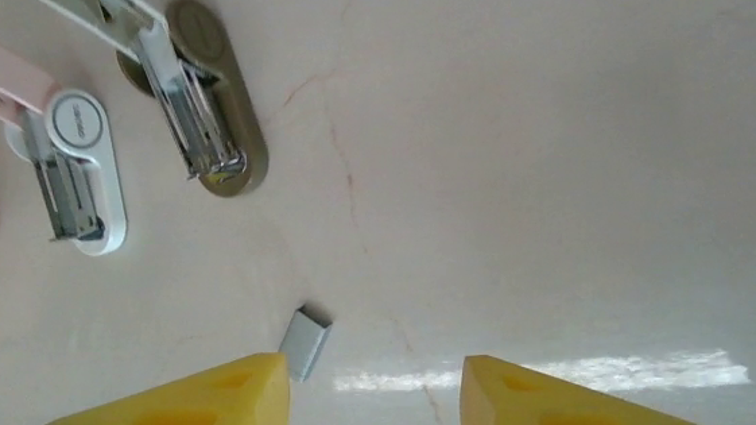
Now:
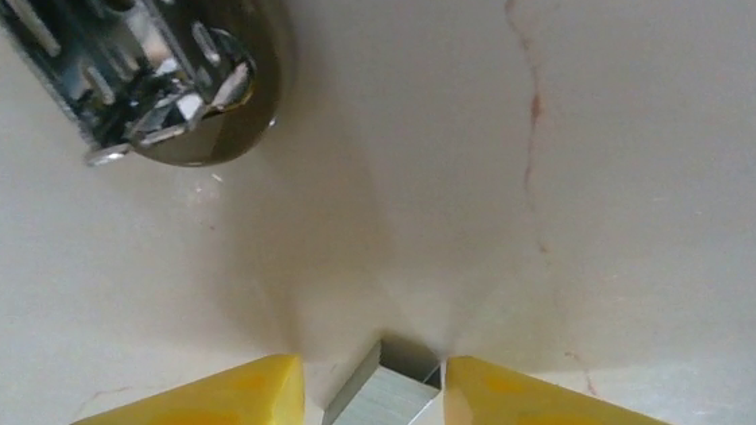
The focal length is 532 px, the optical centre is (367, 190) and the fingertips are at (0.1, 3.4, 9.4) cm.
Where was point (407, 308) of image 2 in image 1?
[315, 284]
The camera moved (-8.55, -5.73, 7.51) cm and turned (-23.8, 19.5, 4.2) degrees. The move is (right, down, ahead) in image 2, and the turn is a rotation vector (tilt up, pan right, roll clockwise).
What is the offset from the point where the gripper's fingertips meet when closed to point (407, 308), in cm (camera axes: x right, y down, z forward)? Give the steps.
Same point in image 1: (315, 284)
Lens distortion: small
Without the rotation = (315, 284) rotated by (23.8, -19.5, -4.2) degrees = (113, 67)
Disparity in x = 113 - 407 = -294 px
Pixels from centre = 113 - 367 = -254 px
Depth = (focal length × move right - pixels from centre × move ahead) / disparity = (532 × (-8.55) - (-254) × 7.51) / (-294) = (-4548.6 - (-1907.54)) / (-294) = -2641.06 / (-294) = 9.0 cm
Right of the camera = (x - centre x) × depth / focal length = (407 - 367) × 9.0 / 532 = 0.7 cm
Down from the camera = (y - centre y) × depth / focal length = (308 - 190) × 9.0 / 532 = 2.0 cm
Offset = (right, down, depth) - fingertips = (0.7, 2.0, 9.0) - (0.1, 3.4, 9.4) = (0.6, -1.4, -0.4) cm
Between the fingers? maybe
